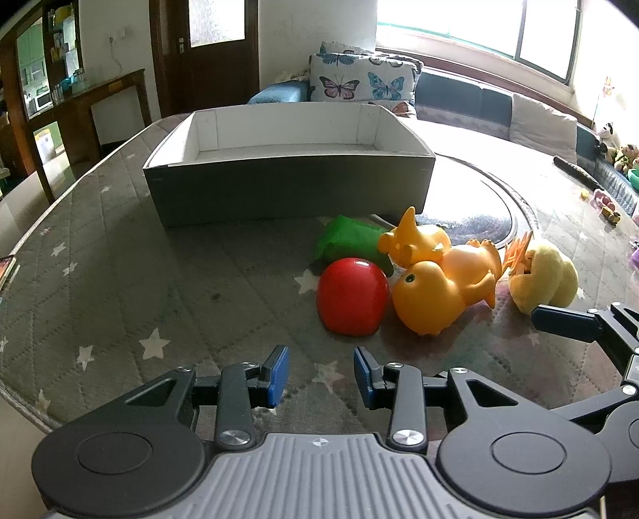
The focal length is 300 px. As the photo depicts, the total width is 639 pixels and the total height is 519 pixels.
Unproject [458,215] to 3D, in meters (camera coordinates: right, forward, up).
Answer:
(0.162, 0.319, 0.078)

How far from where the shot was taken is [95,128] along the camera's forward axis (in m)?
1.94

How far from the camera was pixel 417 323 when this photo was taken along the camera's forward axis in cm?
18.3

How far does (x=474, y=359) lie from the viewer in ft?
0.61

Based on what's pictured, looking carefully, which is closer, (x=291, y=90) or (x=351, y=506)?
(x=351, y=506)

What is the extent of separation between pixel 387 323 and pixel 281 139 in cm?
33.0

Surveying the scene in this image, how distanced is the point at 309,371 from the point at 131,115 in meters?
2.85

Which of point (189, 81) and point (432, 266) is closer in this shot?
point (432, 266)

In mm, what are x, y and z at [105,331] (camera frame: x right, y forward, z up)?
(-173, 191, -40)

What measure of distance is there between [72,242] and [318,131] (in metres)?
0.37

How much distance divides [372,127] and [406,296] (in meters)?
0.33

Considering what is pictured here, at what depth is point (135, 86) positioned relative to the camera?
1.72 m

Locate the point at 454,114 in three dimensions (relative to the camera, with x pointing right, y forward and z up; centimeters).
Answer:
(89.1, 163.0, 112.5)

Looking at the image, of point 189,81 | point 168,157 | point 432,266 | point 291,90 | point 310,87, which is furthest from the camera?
point 189,81

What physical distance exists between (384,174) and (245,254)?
0.15 m

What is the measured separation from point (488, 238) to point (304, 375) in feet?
0.82

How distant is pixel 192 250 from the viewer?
0.846 ft

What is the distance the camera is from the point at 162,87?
1.79 m

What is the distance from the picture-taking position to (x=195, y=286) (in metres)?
0.23

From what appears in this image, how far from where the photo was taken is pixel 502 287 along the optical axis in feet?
0.76

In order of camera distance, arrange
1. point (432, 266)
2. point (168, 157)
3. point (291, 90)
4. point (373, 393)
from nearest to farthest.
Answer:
point (373, 393) < point (432, 266) < point (168, 157) < point (291, 90)

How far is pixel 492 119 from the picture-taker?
159.4 cm

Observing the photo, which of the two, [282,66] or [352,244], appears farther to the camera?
[282,66]
